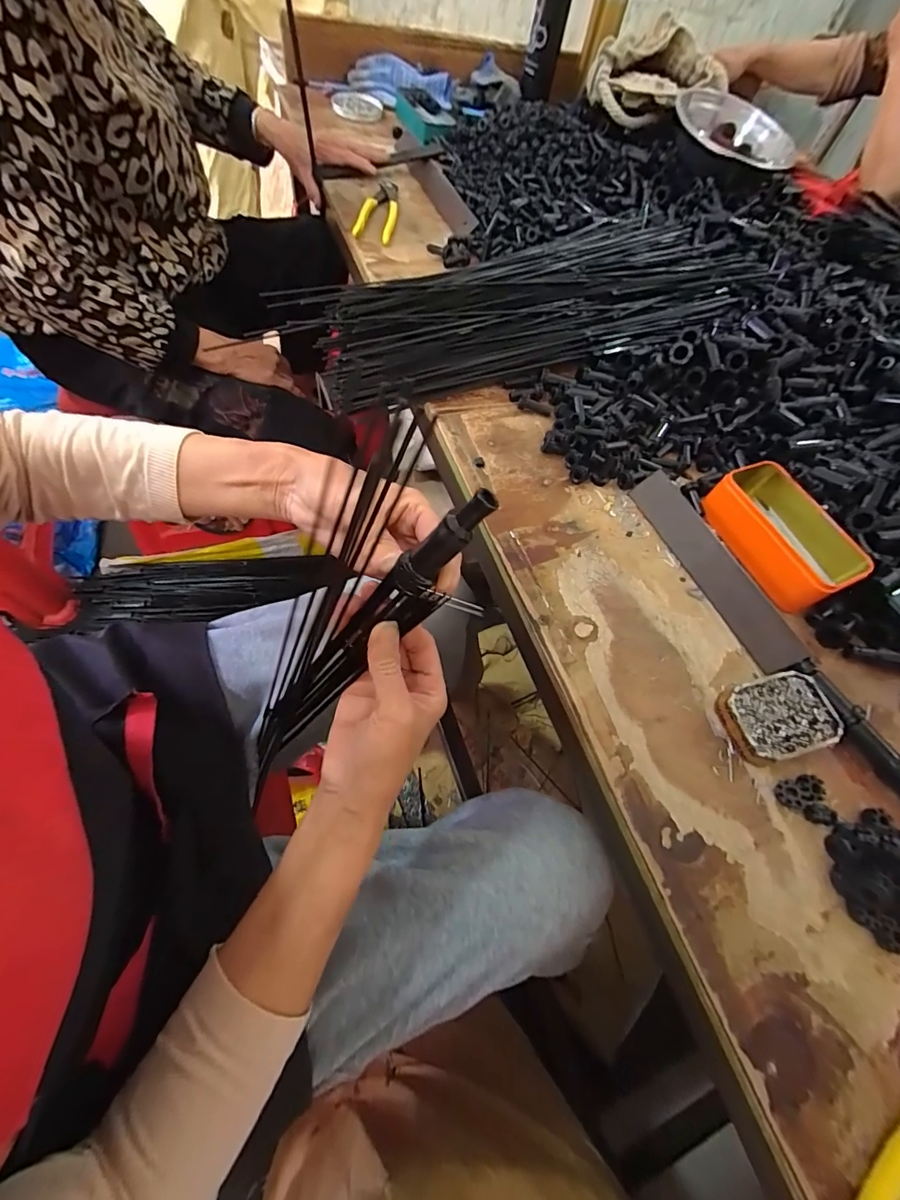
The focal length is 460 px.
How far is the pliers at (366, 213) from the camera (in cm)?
69.5
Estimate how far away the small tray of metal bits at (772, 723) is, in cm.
37.2
